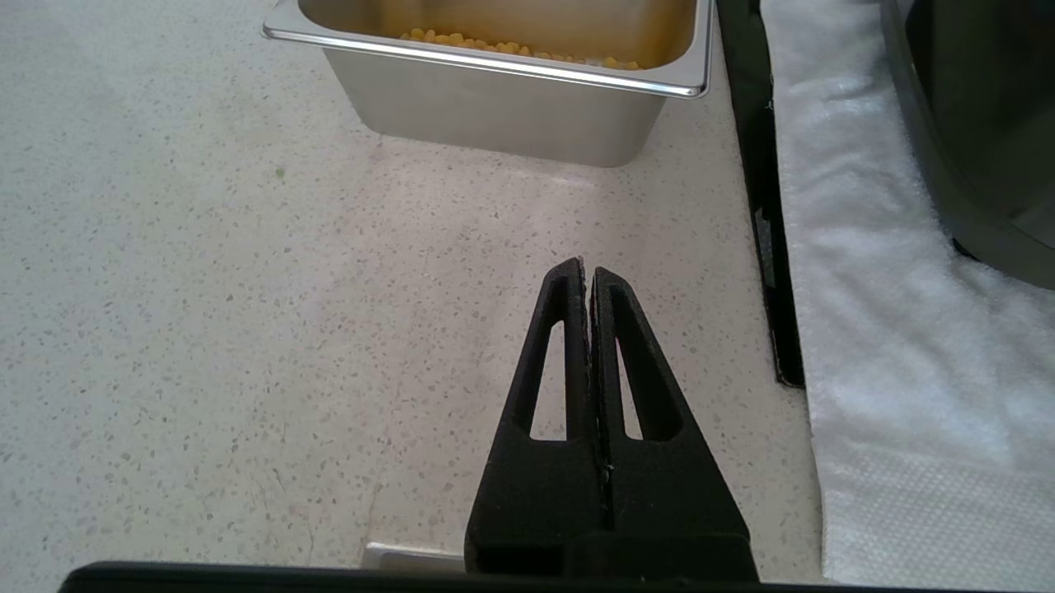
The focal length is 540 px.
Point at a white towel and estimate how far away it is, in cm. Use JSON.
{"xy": [890, 329], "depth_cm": 27.4}
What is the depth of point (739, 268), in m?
0.297
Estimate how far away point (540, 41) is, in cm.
35.1
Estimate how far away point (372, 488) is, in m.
0.249
